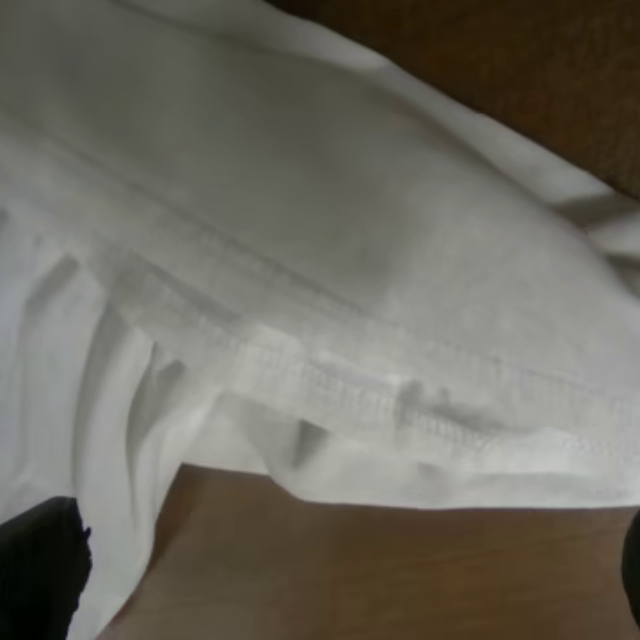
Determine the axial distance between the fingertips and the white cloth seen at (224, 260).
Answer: 3.9 inches
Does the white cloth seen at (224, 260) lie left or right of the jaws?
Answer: Left
